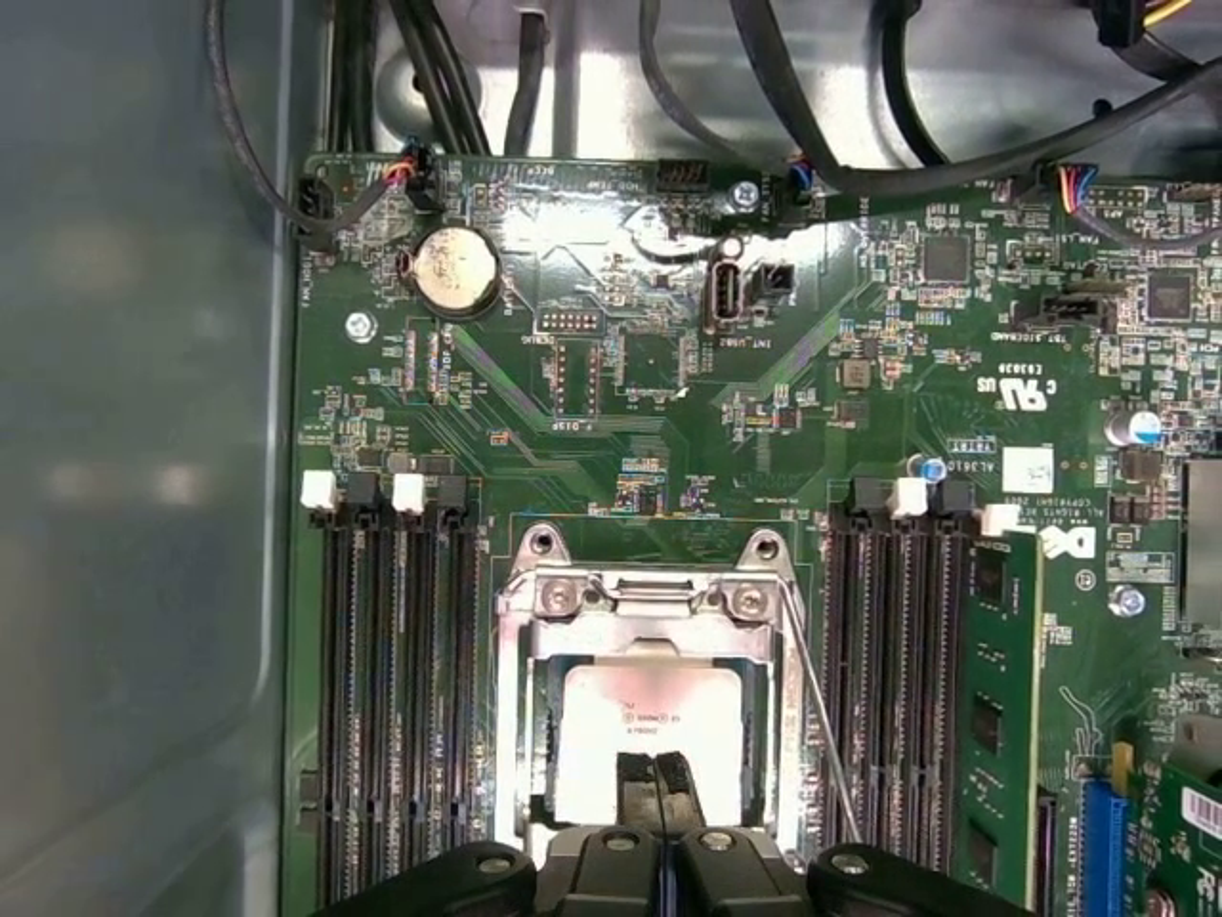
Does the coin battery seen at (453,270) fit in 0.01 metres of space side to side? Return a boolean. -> False
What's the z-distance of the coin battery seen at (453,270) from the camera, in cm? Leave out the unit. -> 18.2
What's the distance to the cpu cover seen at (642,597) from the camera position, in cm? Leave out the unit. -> 18.2
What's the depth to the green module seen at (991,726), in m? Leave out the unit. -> 0.170
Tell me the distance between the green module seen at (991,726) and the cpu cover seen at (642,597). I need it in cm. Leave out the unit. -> 8.5
